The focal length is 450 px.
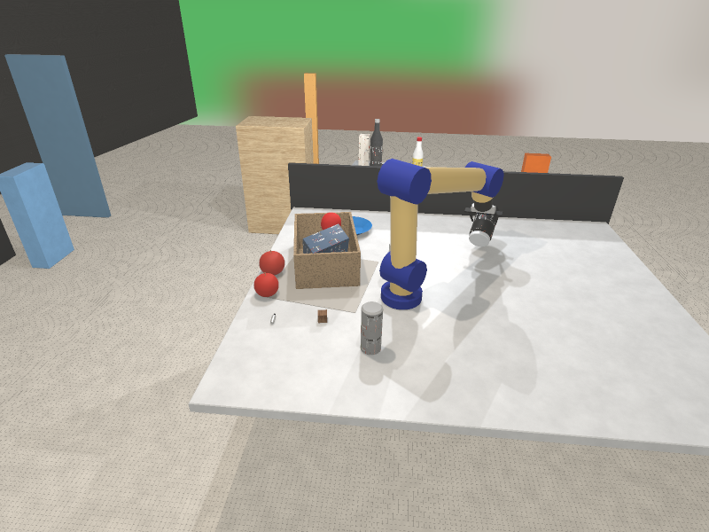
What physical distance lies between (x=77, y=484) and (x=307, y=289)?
1059mm

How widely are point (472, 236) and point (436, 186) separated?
0.433m

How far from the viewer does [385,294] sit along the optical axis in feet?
4.287

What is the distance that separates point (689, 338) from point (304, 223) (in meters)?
1.199

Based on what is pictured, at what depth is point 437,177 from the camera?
118.8 cm

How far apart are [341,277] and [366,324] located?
1.056ft

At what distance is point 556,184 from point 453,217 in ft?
1.363

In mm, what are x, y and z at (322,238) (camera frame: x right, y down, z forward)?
(-99, -82, 1367)

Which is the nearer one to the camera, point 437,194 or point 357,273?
point 357,273

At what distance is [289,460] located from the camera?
1.622 metres

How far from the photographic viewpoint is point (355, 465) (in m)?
1.606

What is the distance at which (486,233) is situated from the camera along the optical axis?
5.083ft

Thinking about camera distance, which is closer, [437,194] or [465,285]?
[465,285]

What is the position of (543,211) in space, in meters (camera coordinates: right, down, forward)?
(0.775, -0.223, 1.835)

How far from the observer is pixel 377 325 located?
1086mm

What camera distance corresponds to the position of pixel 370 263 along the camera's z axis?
4.999 ft

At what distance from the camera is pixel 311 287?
1389 millimetres

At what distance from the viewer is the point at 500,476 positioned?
62.06 inches

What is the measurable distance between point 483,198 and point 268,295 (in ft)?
2.481

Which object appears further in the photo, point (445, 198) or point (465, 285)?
point (445, 198)

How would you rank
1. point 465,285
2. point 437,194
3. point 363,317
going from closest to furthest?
point 363,317
point 465,285
point 437,194

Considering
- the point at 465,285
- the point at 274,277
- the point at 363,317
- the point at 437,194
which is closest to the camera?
the point at 363,317

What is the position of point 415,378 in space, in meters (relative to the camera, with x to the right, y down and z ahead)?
(0.145, 0.267, 1.068)
